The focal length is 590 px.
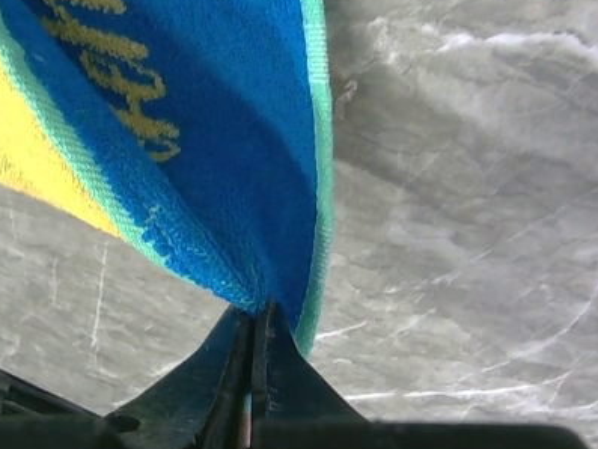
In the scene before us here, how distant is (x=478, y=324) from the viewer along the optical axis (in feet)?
0.708

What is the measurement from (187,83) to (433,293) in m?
0.110

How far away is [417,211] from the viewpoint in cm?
18.9

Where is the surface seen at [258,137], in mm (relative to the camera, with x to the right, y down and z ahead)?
(-11, -24, 166)

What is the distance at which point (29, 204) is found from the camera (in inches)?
9.32

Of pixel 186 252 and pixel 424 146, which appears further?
pixel 424 146

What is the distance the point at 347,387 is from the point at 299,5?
0.575 feet

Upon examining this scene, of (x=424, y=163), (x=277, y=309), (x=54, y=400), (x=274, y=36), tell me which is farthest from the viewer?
(x=54, y=400)

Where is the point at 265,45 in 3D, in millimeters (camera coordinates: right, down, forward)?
(-9, -47, 157)

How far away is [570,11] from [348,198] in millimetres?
81

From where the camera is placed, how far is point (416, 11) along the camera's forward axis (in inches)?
5.79

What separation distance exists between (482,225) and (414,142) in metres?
0.036

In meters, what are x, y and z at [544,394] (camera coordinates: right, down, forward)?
(0.096, 0.067, 0.233)

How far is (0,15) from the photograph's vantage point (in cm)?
16.0

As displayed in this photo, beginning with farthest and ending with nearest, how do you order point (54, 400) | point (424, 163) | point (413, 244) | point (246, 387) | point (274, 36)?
point (54, 400) → point (413, 244) → point (424, 163) → point (274, 36) → point (246, 387)

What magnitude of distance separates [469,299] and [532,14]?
0.101 m

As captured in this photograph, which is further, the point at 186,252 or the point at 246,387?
the point at 186,252

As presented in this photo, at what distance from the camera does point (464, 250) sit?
0.194 metres

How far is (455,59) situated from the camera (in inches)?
6.01

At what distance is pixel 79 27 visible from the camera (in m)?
0.168

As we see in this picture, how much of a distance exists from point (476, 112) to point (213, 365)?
103 millimetres

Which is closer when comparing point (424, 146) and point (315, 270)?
point (315, 270)

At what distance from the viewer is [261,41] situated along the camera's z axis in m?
0.156
